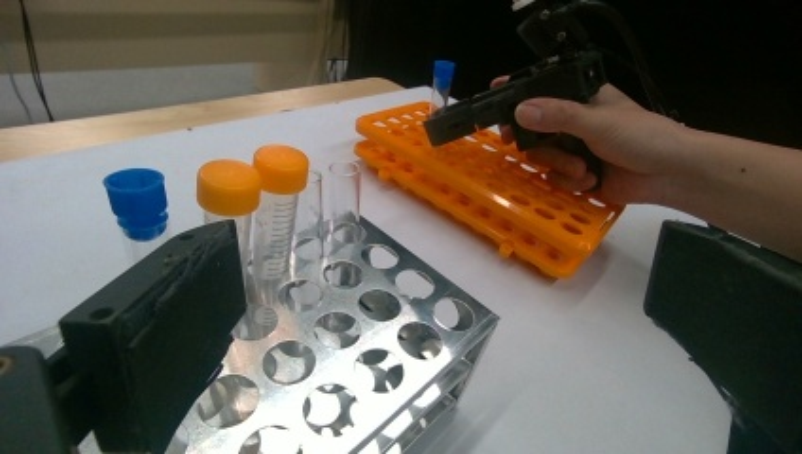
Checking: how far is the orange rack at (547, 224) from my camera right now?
About 31.4 cm.
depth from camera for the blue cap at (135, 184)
About 12.5 cm.
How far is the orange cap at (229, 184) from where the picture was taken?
About 13.6 cm.
